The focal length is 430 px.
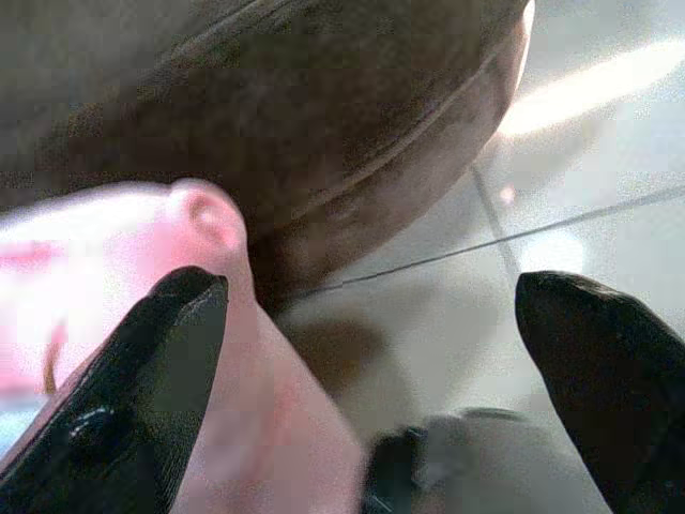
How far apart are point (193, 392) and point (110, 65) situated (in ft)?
0.49

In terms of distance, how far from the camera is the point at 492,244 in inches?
18.55

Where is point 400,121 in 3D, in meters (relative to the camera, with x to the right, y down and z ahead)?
(0.039, -0.089, 0.291)

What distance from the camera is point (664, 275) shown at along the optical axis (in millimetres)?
419

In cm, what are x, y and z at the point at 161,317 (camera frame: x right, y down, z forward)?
(-3.0, 1.1, 7.2)

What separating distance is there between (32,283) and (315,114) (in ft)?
0.50

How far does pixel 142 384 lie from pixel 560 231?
480mm

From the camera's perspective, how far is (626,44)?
0.54 metres

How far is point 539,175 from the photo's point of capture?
494 millimetres

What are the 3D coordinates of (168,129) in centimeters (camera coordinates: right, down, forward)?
(-8.0, -5.8, 20.0)

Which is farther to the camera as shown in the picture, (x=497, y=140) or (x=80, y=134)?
(x=497, y=140)

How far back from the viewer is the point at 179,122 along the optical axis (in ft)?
0.65

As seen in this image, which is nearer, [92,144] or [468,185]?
[92,144]

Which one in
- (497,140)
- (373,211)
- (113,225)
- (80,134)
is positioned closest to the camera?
(113,225)

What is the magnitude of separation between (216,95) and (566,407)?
0.18 metres

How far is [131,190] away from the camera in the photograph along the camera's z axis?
217 mm

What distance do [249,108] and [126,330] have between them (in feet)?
0.53

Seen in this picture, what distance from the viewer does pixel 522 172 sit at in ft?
1.64

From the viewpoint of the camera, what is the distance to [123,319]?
72 millimetres

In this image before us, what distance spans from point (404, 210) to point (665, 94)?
34.6 centimetres

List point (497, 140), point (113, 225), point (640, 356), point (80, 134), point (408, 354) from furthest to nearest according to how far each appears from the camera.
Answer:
1. point (497, 140)
2. point (408, 354)
3. point (80, 134)
4. point (113, 225)
5. point (640, 356)

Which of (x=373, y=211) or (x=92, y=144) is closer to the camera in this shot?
(x=92, y=144)

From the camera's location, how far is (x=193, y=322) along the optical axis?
0.254 ft
